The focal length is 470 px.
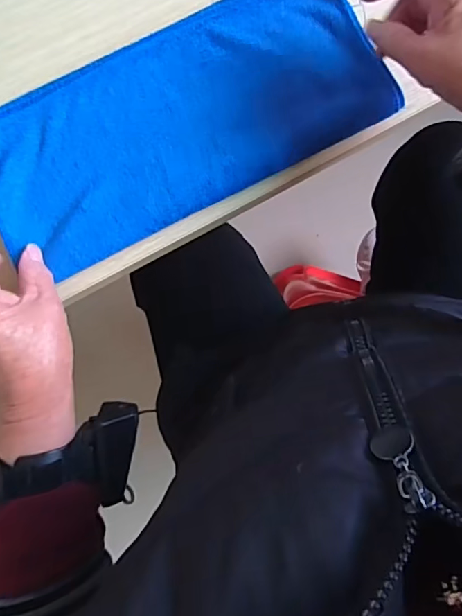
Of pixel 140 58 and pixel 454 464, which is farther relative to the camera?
pixel 140 58

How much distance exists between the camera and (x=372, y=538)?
0.539 feet

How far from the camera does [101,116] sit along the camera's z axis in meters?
0.382

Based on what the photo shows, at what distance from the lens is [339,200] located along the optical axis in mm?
1097

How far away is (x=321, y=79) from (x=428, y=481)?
306 mm

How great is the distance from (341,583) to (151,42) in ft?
1.274

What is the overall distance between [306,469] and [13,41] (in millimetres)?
424

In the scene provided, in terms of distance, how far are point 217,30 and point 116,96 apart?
10.0cm

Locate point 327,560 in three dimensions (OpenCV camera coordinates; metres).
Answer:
(0.033, 0.079, 0.164)

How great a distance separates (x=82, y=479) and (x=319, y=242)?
89.7 cm

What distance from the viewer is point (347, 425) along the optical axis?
0.204 metres

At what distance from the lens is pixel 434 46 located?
0.254 metres

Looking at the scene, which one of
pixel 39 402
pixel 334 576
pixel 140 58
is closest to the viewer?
pixel 334 576

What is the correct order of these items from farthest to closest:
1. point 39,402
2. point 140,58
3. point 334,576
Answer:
point 140,58 → point 39,402 → point 334,576

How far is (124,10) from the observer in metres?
0.390

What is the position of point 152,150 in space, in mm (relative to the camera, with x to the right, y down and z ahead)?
(-60, -131, 377)

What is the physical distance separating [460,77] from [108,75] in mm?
276

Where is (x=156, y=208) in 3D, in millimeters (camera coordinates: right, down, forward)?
(-55, -81, 371)

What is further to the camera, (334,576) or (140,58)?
(140,58)

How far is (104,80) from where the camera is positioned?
38.2 cm

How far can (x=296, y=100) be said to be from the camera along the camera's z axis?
1.151 feet

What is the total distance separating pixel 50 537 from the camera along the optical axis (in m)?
0.350
